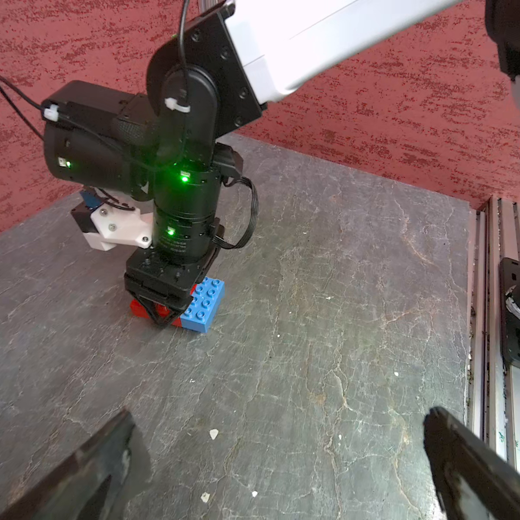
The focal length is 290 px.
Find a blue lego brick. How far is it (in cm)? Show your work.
Pixel: (195, 320)
Opposite edges: (191, 329), (213, 279)
Apparent size = √((213 − 191)² + (329 − 279)²) = 55 px
True size ≈ 6.5 cm
Distance = focal length × true size / apparent size = 290 × 6.5 / 55 = 34.3 cm
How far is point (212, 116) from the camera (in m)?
0.200
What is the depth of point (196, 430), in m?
0.295
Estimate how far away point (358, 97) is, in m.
0.663
